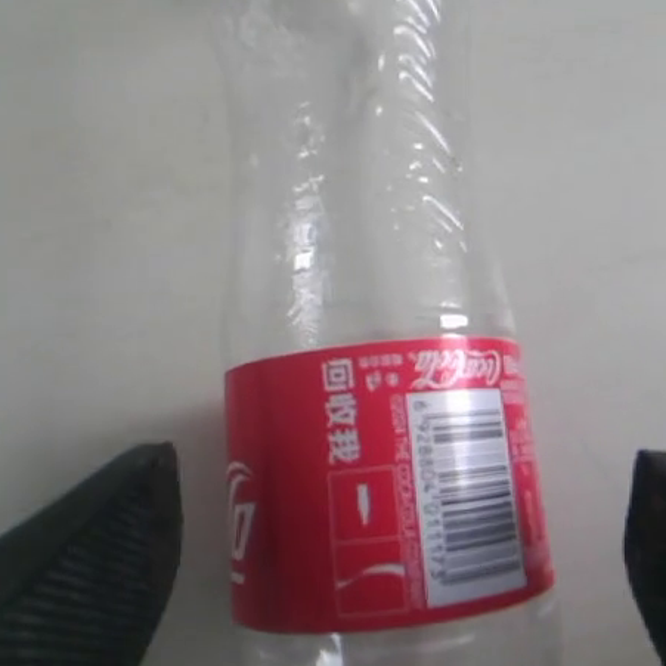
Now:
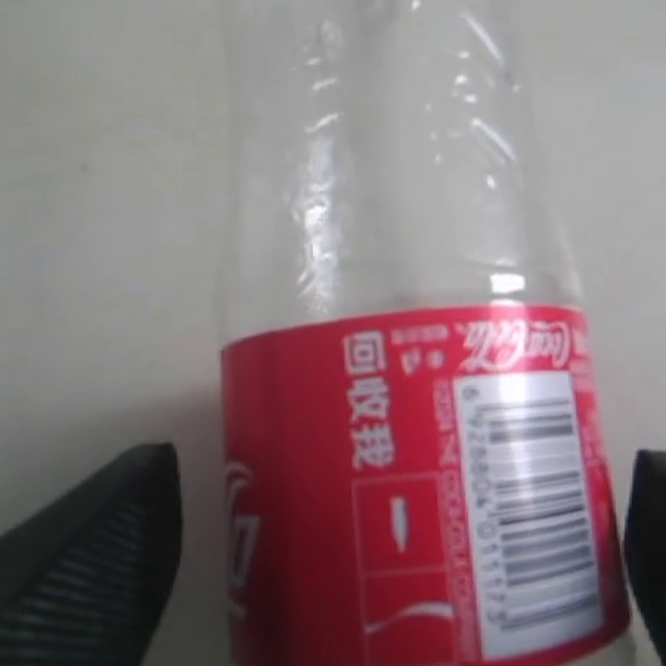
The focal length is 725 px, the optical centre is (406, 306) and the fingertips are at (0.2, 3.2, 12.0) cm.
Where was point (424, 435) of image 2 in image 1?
[383, 437]
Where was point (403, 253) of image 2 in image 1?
[374, 295]
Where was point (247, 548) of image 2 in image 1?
[245, 528]
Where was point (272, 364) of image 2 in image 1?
[266, 384]
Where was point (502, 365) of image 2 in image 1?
[445, 384]
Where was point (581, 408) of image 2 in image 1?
[509, 417]
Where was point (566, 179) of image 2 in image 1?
[504, 238]
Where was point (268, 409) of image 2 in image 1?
[263, 418]
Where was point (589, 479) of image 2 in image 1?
[515, 471]
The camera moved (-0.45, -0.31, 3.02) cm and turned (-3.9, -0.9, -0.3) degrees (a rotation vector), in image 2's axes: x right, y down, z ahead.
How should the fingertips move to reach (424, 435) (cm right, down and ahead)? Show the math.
In image 1: (383, 437)
Lens distortion: small
With the camera's turn undone = (383, 437) rotated by (3.9, 0.9, 0.3) degrees = (394, 386)
Parallax in y = 386 - 435 = -49 px
Pixels from centre = 386 - 306 = 80 px
Depth = (focal length · move down - pixels from centre · move ahead) / parallax = (725 · (-0.31) - 80 · 3.02) / (-49) = (-224.75 - 241.6) / (-49) = -466.35 / (-49) = 9.5 cm
Right of the camera = (x - centre x) · depth / focal length = (424 - 406) · 9.5 / 725 = 0.2 cm
Down from the camera = (y - centre y) · depth / focal length = (435 - 306) · 9.5 / 725 = 1.7 cm
Offset = (right, down, depth) - fingertips = (0.2, 1.7, 9.5) - (0.2, 3.2, 12.0) = (0.0, -1.5, -2.5) cm
Between the fingers? no
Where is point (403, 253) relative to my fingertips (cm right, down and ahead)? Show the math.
In image 1: (374, 295)
Lens distortion: small
With the camera's turn undone = (374, 295) rotated by (3.9, 0.9, 0.3) degrees = (386, 245)
Parallax in x = 386 - 403 = -17 px
Pixels from centre = 386 - 406 = -20 px
Depth = (focal length · move right - pixels from centre · move ahead) / parallax = (725 · (-0.45) - (-20) · 3.02) / (-17) = (-326.25 - (-60.4)) / (-17) = -265.85 / (-17) = 15.6 cm
Right of the camera = (x - centre x) · depth / focal length = (403 - 406) · 15.6 / 725 = -0.1 cm
Down from the camera = (y - centre y) · depth / focal length = (253 - 306) · 15.6 / 725 = -1.1 cm
Offset = (right, down, depth) - fingertips = (-0.1, -1.1, 15.6) - (0.2, 3.2, 12.0) = (-0.3, -4.3, 3.6) cm
Between the fingers? no
